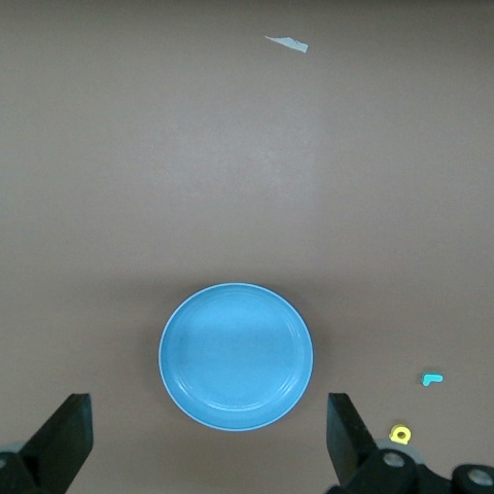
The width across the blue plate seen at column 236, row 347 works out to 20 centimetres.
